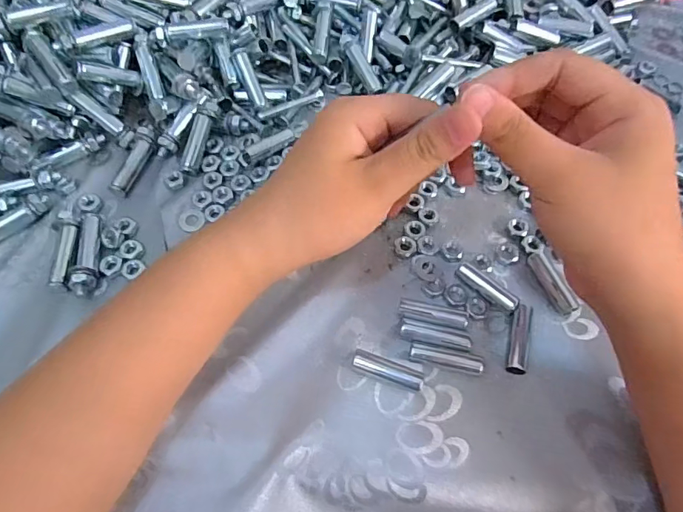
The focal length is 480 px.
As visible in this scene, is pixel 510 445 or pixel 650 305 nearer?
pixel 650 305

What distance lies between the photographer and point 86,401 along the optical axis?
0.668 feet

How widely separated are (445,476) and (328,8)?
1.064 feet

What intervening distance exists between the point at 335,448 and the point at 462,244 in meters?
0.143

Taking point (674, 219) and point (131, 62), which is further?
point (131, 62)

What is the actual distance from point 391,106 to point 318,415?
6.24 inches

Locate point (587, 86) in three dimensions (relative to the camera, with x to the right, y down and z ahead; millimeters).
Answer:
(101, -70, 195)

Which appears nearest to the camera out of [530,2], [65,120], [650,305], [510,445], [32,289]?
[650,305]

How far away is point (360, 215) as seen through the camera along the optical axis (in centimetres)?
21.4

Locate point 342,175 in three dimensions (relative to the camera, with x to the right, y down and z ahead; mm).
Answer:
(0, -35, 210)

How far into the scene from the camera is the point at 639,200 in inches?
7.31

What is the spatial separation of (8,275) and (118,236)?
0.218 ft

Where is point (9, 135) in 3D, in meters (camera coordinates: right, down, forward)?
(-0.208, -0.076, 0.299)

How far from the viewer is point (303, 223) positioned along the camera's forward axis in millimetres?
211

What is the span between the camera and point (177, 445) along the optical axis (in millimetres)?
246

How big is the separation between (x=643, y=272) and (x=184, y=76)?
0.294 metres

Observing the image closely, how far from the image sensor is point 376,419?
0.816 feet

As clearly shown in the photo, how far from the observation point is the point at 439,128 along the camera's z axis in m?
0.198

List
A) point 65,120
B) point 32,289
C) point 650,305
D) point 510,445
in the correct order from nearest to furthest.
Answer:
point 650,305, point 510,445, point 32,289, point 65,120

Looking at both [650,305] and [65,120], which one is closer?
[650,305]

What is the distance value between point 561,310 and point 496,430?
3.20 inches

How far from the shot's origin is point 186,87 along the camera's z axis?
1.056ft

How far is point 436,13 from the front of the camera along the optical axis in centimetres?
36.9
